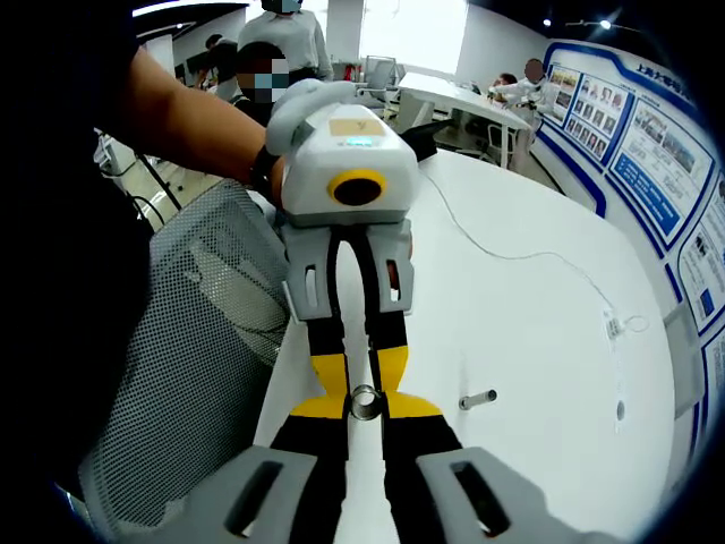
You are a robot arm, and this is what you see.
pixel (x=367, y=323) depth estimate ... 15.6 centimetres
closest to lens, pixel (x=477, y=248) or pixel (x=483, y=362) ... pixel (x=483, y=362)
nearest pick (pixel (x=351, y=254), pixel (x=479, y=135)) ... pixel (x=351, y=254)
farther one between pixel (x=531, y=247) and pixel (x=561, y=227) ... pixel (x=561, y=227)
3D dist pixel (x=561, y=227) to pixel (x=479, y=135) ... 208.3 centimetres
